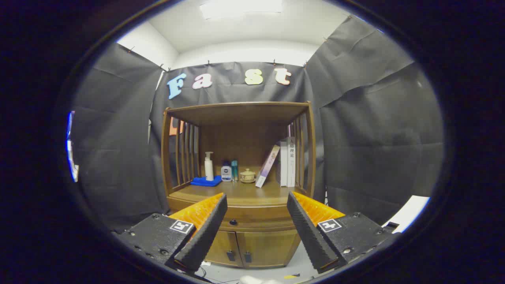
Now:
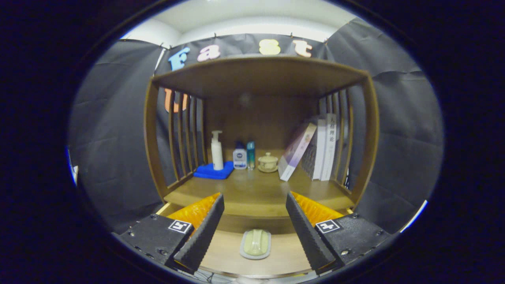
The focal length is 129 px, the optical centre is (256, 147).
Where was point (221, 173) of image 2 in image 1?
[212, 183]
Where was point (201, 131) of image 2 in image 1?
[196, 152]
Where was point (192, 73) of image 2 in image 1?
[192, 112]
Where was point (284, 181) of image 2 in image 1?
[258, 187]
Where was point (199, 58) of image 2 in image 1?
[194, 86]
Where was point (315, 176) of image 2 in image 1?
[282, 184]
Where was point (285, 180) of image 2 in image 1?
[259, 186]
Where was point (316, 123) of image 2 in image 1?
[279, 144]
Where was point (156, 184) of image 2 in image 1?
[166, 185]
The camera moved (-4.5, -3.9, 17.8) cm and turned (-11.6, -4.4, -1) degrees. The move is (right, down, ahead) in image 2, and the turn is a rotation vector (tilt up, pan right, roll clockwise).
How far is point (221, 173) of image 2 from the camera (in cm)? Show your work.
In image 1: (212, 183)
Lens distortion: too large to triangulate
Estimated depth ≈ 47.2 cm
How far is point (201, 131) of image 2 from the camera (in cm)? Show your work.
In image 1: (196, 152)
Lens distortion: small
Without the rotation = (196, 152) rotated by (11.6, 4.4, 1) degrees = (207, 125)
Shift in x = 207 - 201 = 6 px, too small to triangulate
Estimated depth ≈ 57.0 cm
